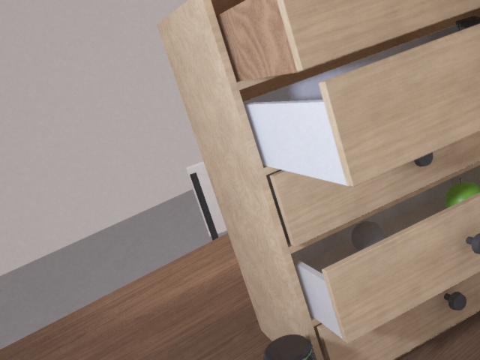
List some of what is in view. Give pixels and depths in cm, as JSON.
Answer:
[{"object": "ball", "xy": [367, 235], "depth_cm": 83.1}]

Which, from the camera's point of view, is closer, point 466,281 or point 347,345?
point 347,345

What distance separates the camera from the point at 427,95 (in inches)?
19.85

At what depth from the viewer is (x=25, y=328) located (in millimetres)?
3320

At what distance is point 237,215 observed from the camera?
0.839 m

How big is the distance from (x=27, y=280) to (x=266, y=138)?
4.115 meters

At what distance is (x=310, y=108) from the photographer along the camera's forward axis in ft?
1.680

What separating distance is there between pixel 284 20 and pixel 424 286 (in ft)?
1.304

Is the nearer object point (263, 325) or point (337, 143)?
point (337, 143)

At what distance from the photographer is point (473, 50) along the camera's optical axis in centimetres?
51.7

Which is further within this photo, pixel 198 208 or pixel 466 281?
pixel 198 208

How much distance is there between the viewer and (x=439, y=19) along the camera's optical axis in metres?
0.539

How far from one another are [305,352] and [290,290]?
0.302 ft

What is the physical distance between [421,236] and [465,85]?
22.5cm

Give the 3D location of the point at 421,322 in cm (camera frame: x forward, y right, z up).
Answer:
(78.3, 27.1, -21.3)

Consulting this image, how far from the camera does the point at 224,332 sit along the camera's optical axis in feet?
3.353

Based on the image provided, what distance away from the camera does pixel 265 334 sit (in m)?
0.970

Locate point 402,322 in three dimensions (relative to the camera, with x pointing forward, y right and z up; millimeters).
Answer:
(770, 238, -210)
